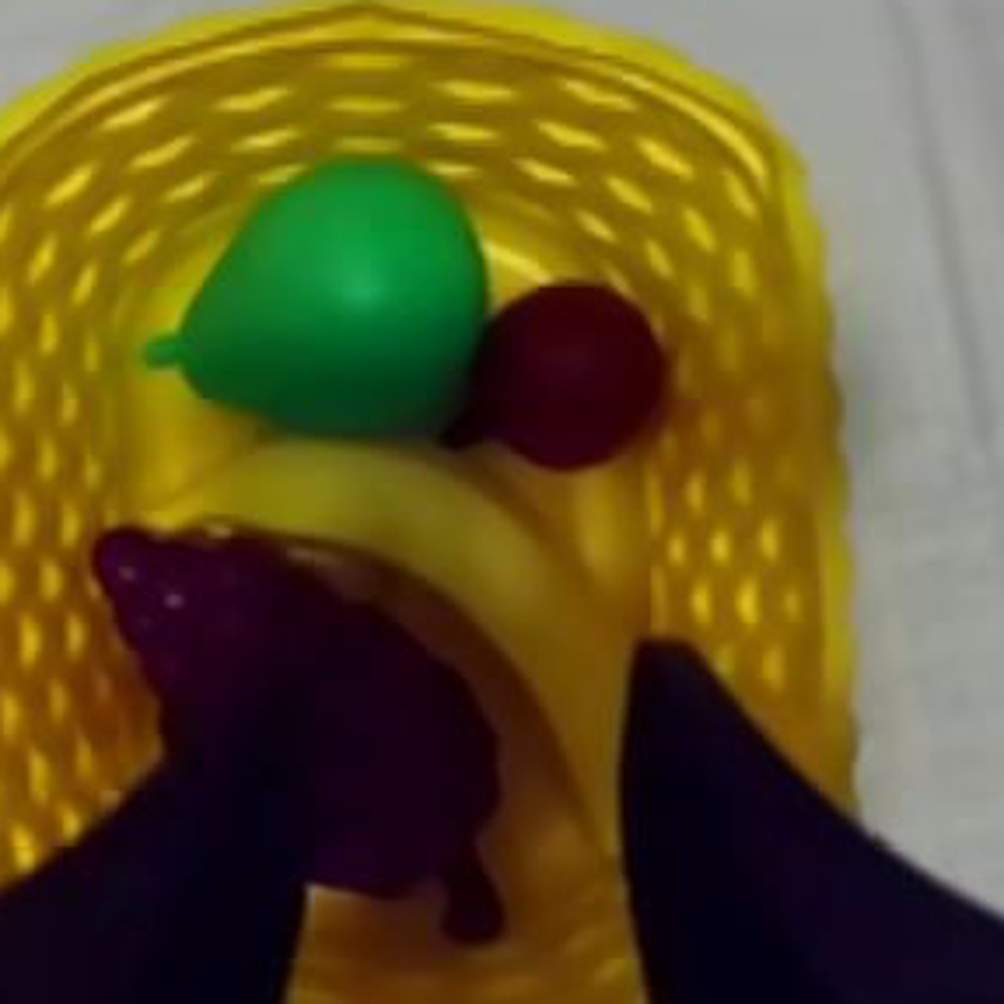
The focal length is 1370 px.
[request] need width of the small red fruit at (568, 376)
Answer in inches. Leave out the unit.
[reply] 1.8
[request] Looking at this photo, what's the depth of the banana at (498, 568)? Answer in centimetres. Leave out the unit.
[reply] 31.5
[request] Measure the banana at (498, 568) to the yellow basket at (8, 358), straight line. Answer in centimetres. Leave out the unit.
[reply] 12.1
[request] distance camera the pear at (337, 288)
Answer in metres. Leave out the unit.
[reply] 0.300
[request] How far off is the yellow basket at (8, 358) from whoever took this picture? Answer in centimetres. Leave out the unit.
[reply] 27.8
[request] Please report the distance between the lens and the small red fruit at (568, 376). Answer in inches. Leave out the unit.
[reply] 12.5
